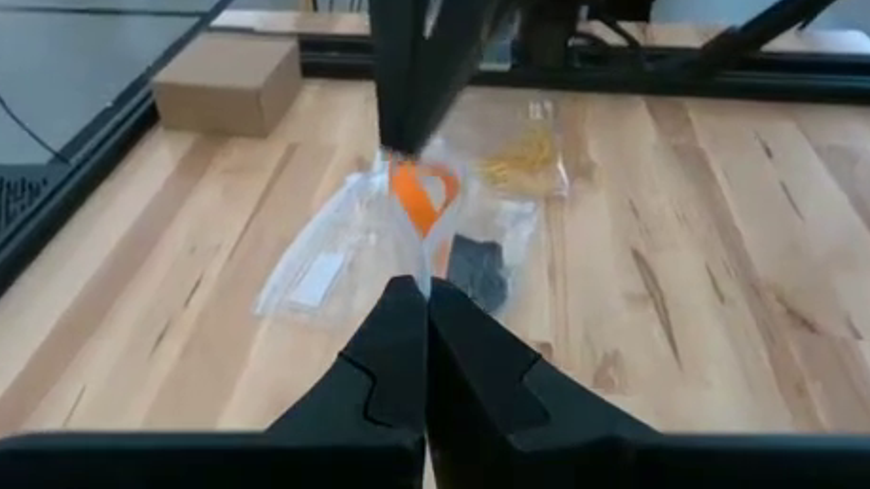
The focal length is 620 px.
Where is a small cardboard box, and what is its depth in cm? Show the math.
Pixel: (224, 88)
Edge pixels: (154, 81), (300, 88)
Span in pixels = √((300 - 154)² + (88 - 81)²) = 146 px
True span ≈ 13.7 cm
Depth = focal length × true span / span in pixels = 620 × 13.7 / 146 = 58.2 cm
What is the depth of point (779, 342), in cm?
35.6
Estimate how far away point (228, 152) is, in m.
0.540
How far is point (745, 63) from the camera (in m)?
0.593
